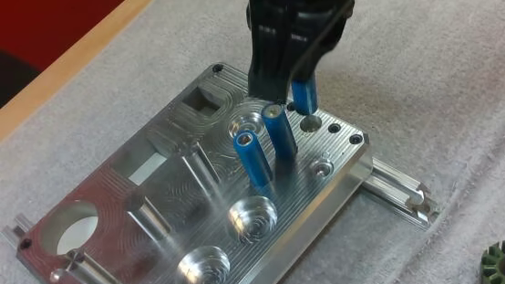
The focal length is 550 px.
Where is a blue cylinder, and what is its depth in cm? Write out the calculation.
Location: (246, 142)
Edges: (241, 163), (264, 153)
Size in pixels = √((264 − 241)² + (163 − 153)²) = 25 px
Real size ≈ 1.8 cm
Depth = focal length × real size ÷ size in pixels = 550 × 1.8 ÷ 25 = 39.6 cm
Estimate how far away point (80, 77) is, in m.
0.627
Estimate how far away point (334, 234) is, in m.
0.447
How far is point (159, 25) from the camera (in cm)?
65.2
